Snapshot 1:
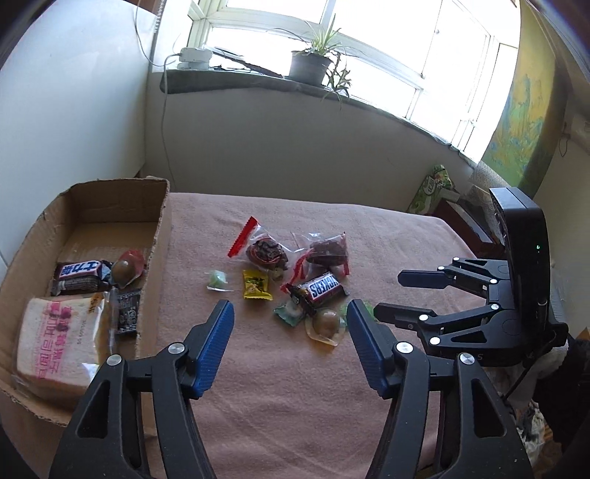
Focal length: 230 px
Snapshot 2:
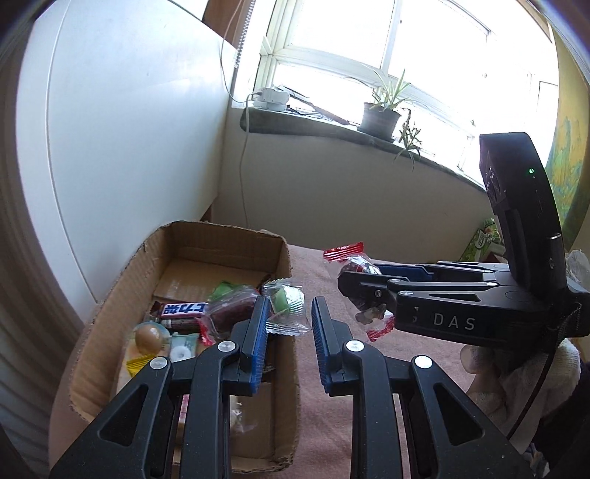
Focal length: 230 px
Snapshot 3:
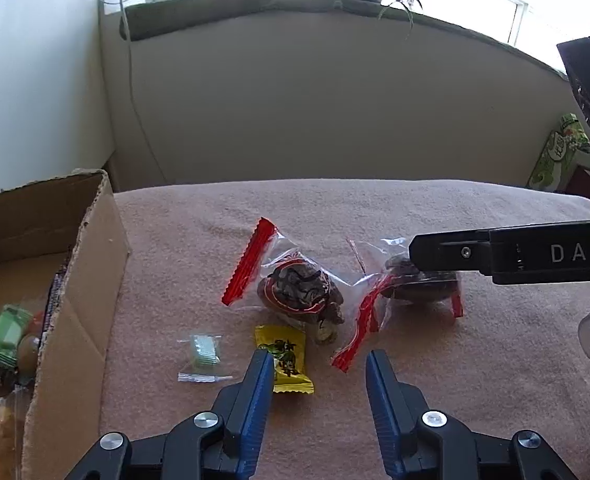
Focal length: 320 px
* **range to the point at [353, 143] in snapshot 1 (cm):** 75.0
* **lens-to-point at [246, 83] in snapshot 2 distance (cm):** 67.8
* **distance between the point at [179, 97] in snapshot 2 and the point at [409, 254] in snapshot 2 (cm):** 99.4
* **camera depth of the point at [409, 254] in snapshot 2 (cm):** 91.0
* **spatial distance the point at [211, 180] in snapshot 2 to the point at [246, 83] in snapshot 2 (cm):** 40.5
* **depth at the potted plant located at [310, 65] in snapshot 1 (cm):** 55.7
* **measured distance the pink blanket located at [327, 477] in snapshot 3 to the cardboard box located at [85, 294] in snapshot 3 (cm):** 14.1
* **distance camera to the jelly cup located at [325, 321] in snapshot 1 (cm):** 20.8
